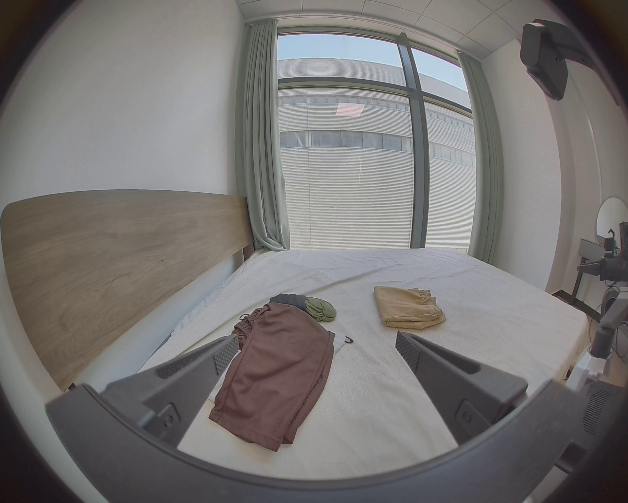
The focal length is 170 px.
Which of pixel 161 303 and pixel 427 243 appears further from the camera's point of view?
pixel 427 243

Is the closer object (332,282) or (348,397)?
(348,397)

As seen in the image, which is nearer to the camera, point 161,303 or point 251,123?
point 161,303

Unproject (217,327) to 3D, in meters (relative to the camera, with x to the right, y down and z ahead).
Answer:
(-0.327, 0.257, 0.493)

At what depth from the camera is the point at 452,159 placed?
1330 mm

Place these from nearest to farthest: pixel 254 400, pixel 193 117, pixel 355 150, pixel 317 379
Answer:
1. pixel 254 400
2. pixel 317 379
3. pixel 193 117
4. pixel 355 150

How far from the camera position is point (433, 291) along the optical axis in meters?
0.696

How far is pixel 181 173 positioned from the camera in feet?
2.055

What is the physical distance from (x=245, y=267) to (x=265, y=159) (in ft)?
2.864

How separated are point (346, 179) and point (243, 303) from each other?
1.359 meters

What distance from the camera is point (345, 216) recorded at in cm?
157.2

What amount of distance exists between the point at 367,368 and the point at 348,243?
4.374 ft

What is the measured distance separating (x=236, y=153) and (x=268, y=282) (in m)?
1.090

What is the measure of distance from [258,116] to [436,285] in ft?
5.667

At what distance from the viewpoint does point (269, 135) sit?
1180mm

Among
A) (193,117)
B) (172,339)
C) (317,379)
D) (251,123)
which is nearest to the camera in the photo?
(317,379)

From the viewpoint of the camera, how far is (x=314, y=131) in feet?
4.463

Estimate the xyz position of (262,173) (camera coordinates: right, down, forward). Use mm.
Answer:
(-409, -624, 1250)

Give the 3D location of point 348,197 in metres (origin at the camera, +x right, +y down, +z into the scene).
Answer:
(0.329, -0.512, 1.530)

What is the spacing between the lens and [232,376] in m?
0.288

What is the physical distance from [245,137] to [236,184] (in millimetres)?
397

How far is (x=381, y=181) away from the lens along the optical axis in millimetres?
1505

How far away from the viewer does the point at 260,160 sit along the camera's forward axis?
1.219 m
